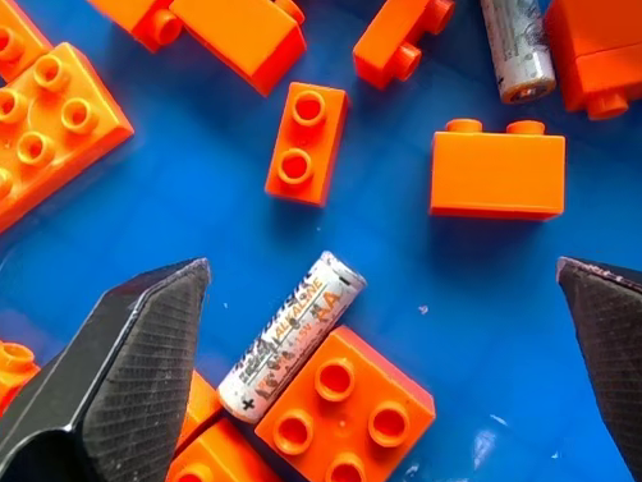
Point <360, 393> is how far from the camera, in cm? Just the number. 12.2
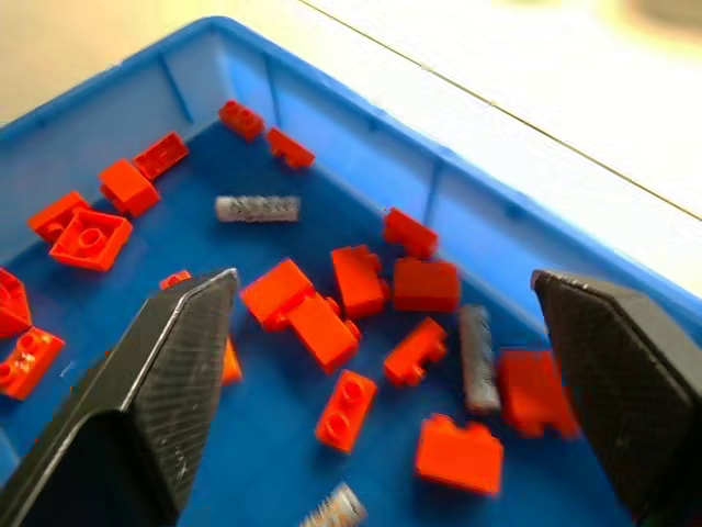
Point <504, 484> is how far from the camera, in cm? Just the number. 17.3
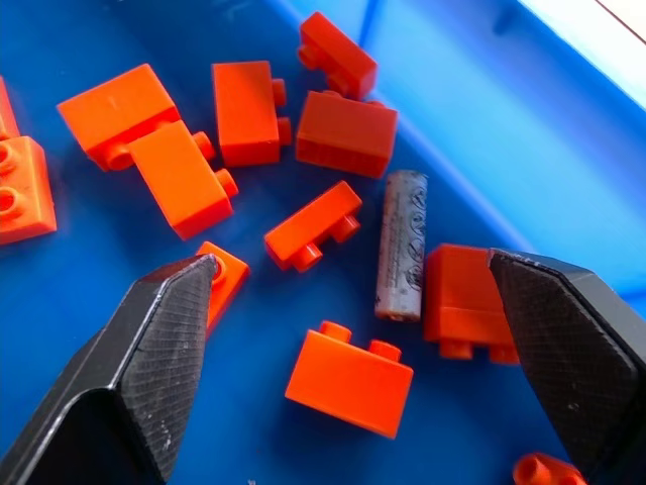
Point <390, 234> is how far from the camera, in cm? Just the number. 12.7
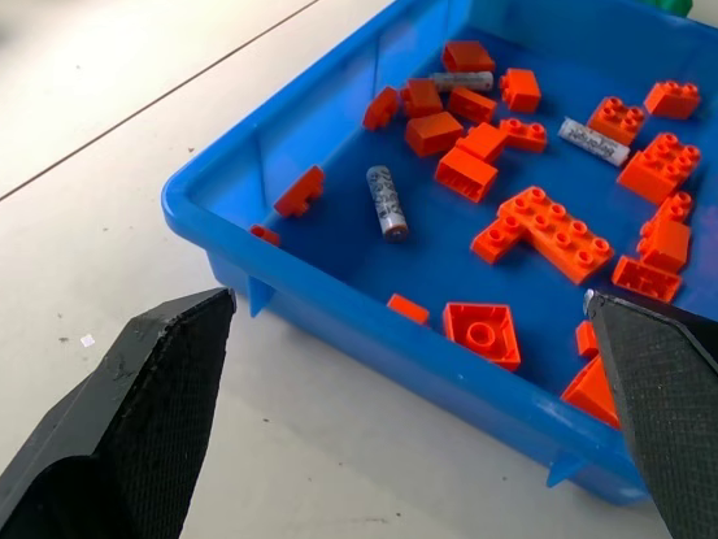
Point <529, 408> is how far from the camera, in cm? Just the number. 16.2
